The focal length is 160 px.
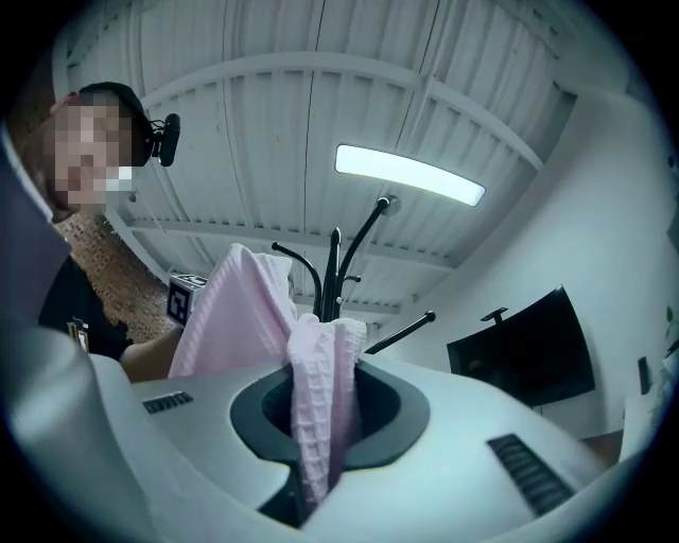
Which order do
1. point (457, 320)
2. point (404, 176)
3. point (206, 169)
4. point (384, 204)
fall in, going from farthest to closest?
point (457, 320) → point (206, 169) → point (404, 176) → point (384, 204)

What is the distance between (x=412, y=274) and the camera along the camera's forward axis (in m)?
2.472

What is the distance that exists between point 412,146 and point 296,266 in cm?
220.5

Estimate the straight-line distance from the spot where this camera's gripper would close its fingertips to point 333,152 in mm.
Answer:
1528

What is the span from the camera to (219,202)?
1.627m

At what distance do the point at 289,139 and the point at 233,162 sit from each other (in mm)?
634

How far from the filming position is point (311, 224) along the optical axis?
1.869m

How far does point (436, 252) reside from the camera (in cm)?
204.1

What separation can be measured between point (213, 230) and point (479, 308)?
355.8 centimetres

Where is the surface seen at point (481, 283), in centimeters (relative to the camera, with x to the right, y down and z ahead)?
(176.9, 18.4, 154.9)

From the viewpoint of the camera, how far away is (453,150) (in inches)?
39.99

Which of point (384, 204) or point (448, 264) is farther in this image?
point (448, 264)

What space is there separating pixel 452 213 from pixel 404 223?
56.9 centimetres

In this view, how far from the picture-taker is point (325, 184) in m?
1.457

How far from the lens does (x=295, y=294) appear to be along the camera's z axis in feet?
10.989

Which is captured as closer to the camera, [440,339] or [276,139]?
[276,139]

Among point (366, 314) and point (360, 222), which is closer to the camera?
point (360, 222)

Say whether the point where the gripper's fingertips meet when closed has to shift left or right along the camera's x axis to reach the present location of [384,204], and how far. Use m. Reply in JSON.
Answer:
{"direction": "right", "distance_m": 0.100}

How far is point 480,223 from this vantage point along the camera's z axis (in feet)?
5.033

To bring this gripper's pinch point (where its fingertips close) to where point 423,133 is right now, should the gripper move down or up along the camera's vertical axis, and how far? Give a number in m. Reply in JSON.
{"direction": "up", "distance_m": 1.158}

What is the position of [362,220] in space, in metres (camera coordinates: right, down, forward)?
(0.300, -0.555, 1.766)

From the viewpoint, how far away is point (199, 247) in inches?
88.34

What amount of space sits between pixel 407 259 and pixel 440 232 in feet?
1.763

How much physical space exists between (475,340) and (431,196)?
57.37 inches

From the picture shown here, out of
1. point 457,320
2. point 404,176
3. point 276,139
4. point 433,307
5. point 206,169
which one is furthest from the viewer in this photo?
point 433,307

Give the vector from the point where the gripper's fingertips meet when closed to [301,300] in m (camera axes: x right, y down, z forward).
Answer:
(-0.729, 0.639, 3.258)

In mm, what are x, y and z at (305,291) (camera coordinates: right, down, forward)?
(-635, 462, 3220)
